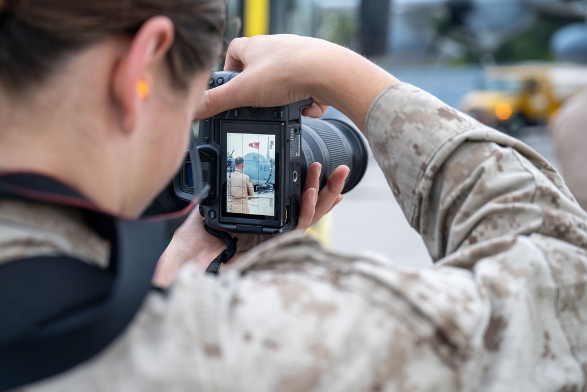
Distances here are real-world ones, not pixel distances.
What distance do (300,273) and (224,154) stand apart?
0.62m

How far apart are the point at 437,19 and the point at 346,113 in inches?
729

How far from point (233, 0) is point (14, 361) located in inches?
133

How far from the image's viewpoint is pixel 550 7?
11.8 metres

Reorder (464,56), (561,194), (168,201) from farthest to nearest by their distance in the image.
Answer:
(464,56) → (168,201) → (561,194)

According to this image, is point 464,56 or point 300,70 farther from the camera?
point 464,56

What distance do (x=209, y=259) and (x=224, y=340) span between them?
813 millimetres

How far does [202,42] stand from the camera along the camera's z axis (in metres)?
0.70

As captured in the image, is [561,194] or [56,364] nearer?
[56,364]

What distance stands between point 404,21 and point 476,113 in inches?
207

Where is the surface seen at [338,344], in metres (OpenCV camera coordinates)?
(0.04, 0.14, 0.60)

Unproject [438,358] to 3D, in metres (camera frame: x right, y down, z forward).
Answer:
(0.14, 0.16, 0.64)

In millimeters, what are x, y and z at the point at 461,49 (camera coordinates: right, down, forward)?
(6239, -5444, 24219)

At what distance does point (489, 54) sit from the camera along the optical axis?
2466 cm

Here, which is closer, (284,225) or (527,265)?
(527,265)

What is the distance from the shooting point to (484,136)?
0.92m

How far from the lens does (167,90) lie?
68 centimetres

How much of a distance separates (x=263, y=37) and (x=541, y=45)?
2686cm

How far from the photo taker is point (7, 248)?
58cm

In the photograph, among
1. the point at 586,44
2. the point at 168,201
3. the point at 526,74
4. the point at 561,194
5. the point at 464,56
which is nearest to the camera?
the point at 561,194

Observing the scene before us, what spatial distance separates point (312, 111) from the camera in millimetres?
1274

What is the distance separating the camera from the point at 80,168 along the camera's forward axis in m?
0.64

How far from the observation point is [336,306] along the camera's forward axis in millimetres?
627
